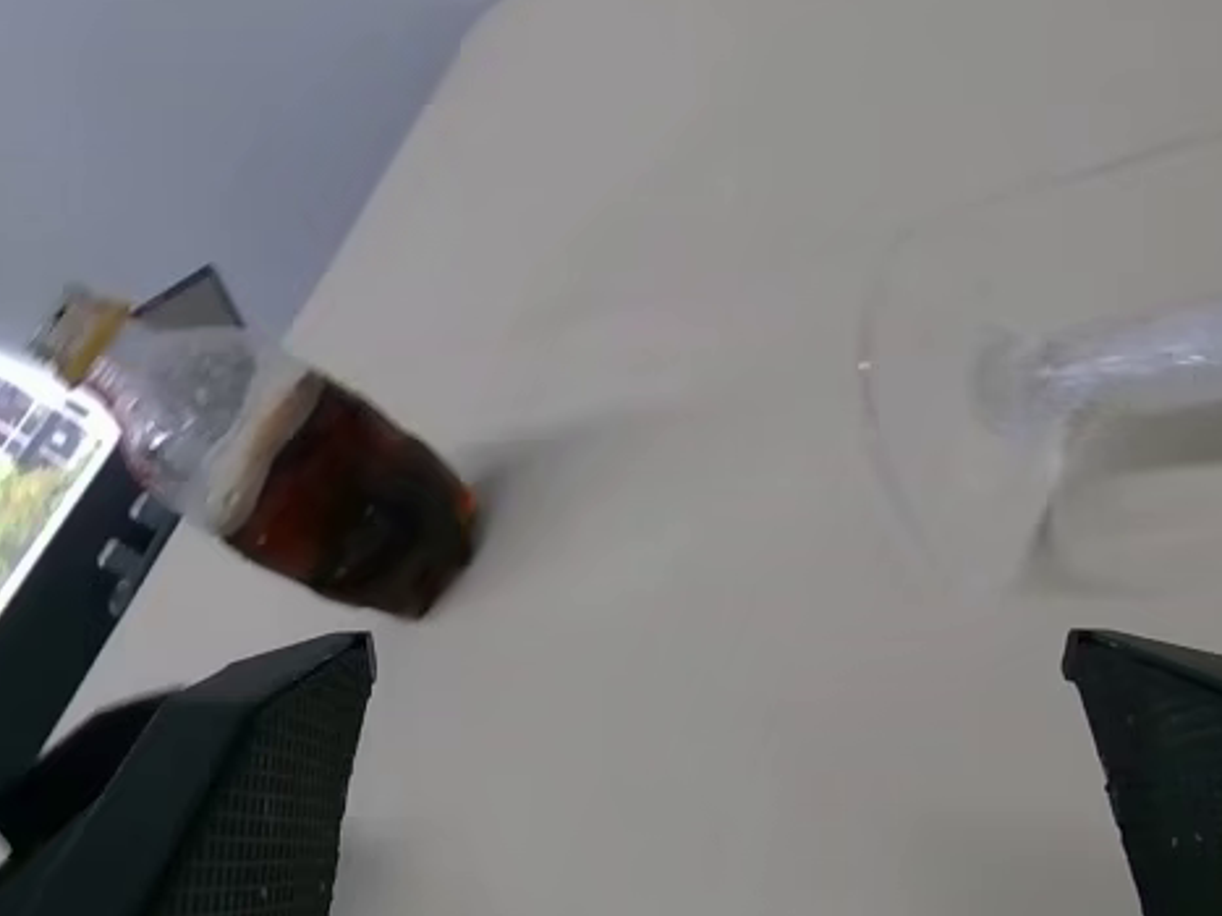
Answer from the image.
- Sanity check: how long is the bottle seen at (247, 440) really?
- 15.0 cm
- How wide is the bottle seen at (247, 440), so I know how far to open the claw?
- 6.1 cm
